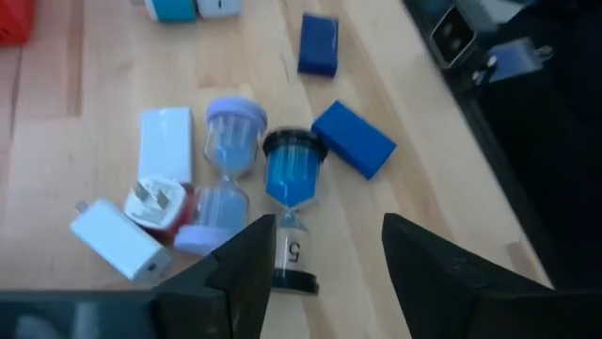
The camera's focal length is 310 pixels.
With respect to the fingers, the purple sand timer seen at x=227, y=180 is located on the left.
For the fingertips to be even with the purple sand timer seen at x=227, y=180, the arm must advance 9.0 centimetres.
